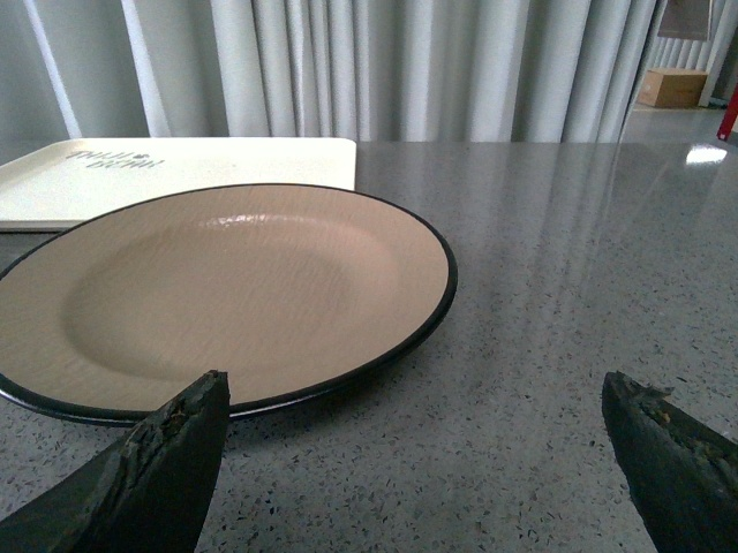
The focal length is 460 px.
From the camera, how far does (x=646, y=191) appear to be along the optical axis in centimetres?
48.1

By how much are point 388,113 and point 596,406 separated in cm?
53.8

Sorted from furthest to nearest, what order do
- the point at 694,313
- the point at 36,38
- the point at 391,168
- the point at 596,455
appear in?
1. the point at 36,38
2. the point at 391,168
3. the point at 694,313
4. the point at 596,455

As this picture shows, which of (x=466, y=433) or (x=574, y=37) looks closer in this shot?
(x=466, y=433)

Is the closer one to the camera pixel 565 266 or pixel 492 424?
pixel 492 424

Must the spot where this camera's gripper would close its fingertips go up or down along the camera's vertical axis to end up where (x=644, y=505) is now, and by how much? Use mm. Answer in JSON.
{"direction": "down", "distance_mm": 20}

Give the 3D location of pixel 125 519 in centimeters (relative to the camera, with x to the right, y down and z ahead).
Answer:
(-3.5, 3.4, 6.5)

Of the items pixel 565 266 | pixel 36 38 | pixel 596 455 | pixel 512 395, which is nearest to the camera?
pixel 596 455

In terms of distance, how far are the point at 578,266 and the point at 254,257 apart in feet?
0.759

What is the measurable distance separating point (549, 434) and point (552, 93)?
1.872 feet

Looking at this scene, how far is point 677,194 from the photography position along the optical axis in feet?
1.554

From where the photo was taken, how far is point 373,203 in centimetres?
30.5

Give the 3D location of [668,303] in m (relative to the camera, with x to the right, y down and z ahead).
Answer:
(0.192, 0.014, 0.293)

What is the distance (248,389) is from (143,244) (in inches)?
6.61

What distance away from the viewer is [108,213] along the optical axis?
28.6 centimetres

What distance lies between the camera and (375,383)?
227 mm

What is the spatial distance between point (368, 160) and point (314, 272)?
1.087 ft

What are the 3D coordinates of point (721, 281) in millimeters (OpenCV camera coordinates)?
(246, 0, 318)

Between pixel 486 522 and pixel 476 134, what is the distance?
0.608 m

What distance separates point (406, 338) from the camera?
18.0cm

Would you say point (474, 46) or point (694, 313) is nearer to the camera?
point (694, 313)

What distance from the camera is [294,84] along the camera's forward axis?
2.007 feet

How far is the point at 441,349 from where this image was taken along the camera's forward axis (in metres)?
0.251

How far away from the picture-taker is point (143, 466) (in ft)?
0.228

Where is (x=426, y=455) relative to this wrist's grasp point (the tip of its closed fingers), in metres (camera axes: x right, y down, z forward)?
(0.016, 0.050, 0.090)

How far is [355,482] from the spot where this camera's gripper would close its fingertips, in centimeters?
9.7

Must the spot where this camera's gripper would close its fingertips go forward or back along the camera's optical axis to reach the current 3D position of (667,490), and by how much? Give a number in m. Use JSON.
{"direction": "back", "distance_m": 0.020}
